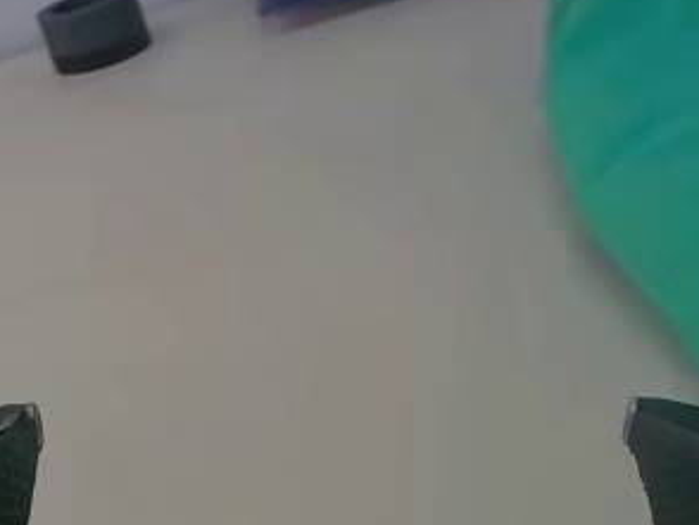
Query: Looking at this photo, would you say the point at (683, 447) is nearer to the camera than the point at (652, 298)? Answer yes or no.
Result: yes
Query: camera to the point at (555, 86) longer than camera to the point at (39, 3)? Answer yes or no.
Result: no
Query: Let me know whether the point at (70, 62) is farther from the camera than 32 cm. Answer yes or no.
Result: yes
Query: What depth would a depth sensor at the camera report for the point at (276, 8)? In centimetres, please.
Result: 57.8 cm
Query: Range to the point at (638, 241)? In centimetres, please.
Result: 22.9 cm
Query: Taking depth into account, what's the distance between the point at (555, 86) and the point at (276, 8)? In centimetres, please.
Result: 32.0 cm
